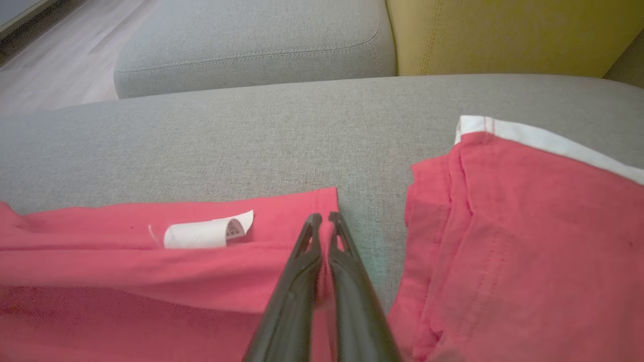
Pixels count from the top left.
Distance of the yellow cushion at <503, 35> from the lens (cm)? 30.9 cm
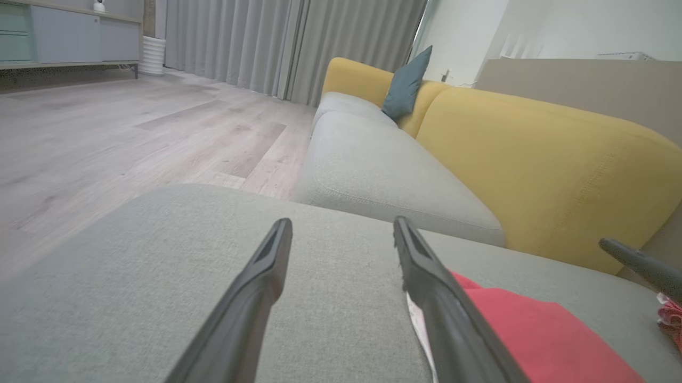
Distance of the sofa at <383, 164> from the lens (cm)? 76.1 cm
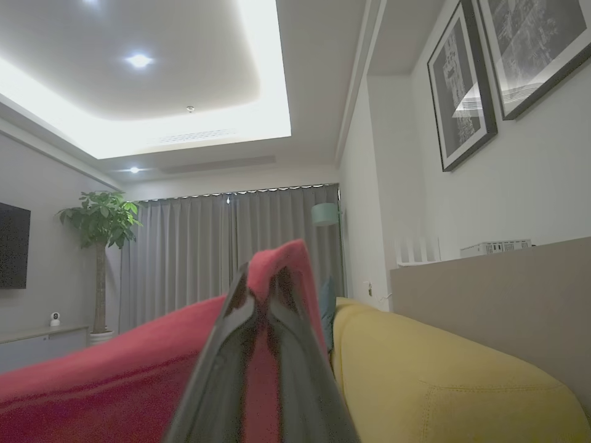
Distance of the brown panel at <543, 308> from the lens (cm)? 63.6 cm
